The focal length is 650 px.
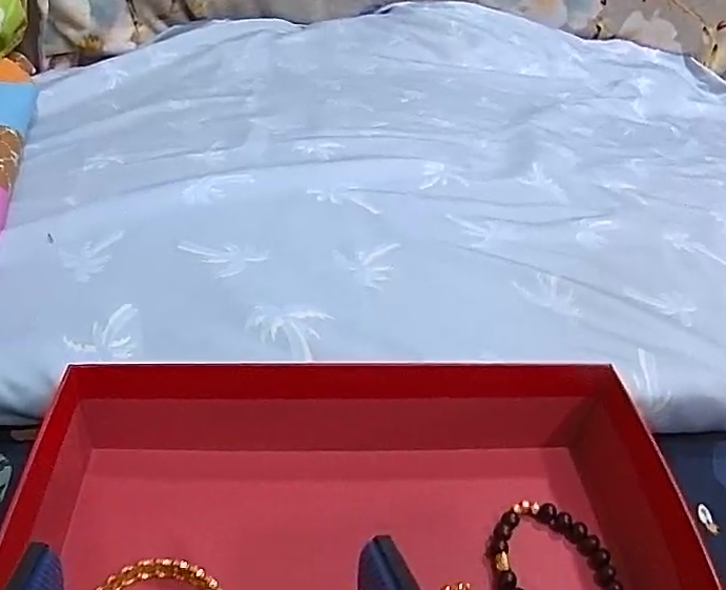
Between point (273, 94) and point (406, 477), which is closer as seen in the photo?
point (406, 477)

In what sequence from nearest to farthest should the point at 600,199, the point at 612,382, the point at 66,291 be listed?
the point at 612,382 → the point at 66,291 → the point at 600,199

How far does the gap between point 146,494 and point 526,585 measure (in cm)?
16.2

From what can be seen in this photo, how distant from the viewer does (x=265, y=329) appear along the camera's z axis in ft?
0.991

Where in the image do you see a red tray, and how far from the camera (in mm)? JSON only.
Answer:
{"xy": [312, 383], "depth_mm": 263}

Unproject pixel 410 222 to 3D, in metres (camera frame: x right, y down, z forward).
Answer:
(0.031, -0.047, 0.415)

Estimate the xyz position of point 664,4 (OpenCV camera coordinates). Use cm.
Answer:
(53.6, -49.5, 93.9)

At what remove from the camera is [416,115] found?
638 millimetres

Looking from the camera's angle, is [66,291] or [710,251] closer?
[66,291]

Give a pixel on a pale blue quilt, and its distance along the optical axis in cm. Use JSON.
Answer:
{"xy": [417, 225], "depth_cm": 41.3}

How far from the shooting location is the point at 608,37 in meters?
0.997

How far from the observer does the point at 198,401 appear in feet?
0.856

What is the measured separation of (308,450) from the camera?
0.279 m

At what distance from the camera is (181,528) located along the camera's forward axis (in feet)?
0.783

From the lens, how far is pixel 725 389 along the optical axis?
304mm

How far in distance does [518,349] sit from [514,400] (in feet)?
0.131

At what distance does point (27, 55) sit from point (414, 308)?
733mm

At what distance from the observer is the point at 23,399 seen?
0.259 metres

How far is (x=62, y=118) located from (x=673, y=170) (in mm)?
616
